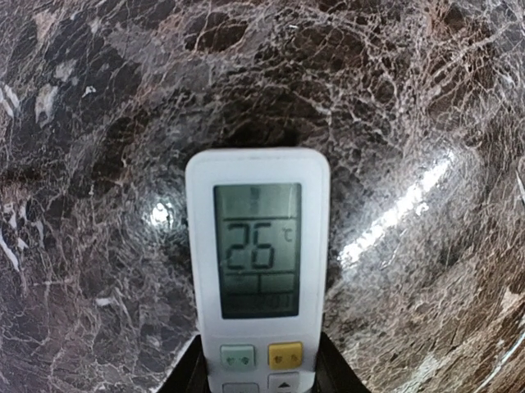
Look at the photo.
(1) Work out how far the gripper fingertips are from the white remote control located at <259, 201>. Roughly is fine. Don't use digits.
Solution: Fifty-nine millimetres.
